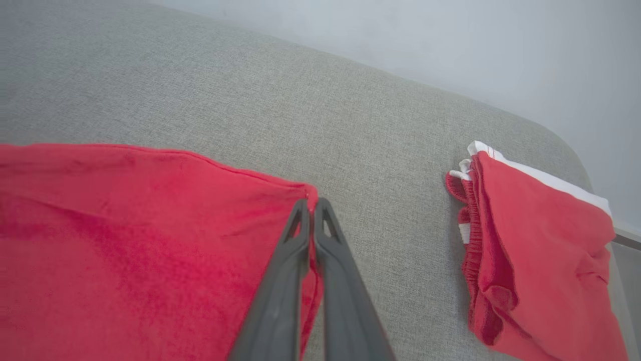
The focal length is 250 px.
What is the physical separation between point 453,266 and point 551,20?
0.389 meters

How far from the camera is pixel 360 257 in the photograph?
182mm

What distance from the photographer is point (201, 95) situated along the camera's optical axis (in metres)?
0.230

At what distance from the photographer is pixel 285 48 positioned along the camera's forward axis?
0.305 meters

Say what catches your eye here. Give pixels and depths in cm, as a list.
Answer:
- folded red-and-white garment [531,240]: 15.9 cm

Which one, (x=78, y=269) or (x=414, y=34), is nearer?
(x=78, y=269)

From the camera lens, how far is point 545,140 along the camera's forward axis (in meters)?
0.313

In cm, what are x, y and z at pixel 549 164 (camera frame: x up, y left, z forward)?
(4.2, -27.3, 28.2)

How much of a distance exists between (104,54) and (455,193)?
36.7 cm

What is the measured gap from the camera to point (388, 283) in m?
0.177

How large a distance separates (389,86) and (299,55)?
0.116 m

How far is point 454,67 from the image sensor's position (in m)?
0.406

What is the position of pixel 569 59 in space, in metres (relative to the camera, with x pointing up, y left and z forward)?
(0.209, -0.376, 0.346)

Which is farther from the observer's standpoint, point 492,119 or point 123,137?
point 492,119

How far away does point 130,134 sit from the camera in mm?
198

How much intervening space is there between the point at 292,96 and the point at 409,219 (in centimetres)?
16.5

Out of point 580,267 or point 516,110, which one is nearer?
point 580,267

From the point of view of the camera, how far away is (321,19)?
40.0 centimetres
